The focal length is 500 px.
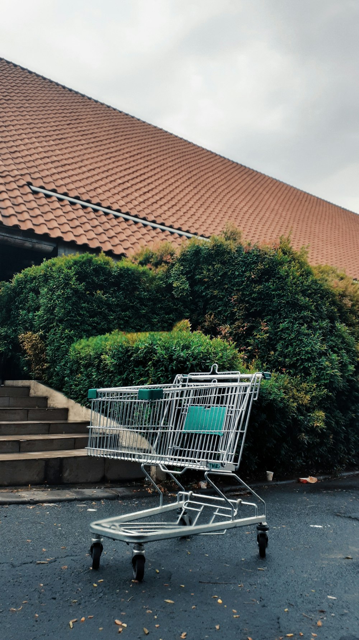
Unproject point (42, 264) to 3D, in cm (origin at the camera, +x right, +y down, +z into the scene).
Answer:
(-227, -92, 823)

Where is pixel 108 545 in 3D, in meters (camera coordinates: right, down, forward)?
(-0.53, 1.69, 3.73)

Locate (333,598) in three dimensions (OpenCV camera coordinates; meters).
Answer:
(0.91, 1.65, 2.94)

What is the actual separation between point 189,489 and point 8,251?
6340mm

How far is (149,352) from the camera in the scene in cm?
600

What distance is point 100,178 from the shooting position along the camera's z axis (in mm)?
12227

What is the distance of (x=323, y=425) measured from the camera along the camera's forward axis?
666 cm

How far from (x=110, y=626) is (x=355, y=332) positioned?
6.19m

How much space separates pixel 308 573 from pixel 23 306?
6.52 m

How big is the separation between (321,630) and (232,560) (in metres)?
1.04

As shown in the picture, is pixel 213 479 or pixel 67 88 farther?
pixel 67 88

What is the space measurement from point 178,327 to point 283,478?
2.65 m

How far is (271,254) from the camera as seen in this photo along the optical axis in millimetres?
7688

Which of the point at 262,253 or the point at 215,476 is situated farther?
the point at 262,253

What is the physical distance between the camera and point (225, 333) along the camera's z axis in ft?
25.1

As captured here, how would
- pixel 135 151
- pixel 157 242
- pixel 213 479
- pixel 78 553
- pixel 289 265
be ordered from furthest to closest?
pixel 135 151, pixel 157 242, pixel 289 265, pixel 213 479, pixel 78 553

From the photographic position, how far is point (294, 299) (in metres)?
7.32

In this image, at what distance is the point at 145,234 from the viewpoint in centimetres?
1099

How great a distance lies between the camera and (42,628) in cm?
242

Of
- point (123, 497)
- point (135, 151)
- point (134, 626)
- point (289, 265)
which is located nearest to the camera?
point (134, 626)

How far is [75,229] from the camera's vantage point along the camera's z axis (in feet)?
32.6

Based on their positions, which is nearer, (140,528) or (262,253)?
(140,528)

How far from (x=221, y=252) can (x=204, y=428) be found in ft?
16.3
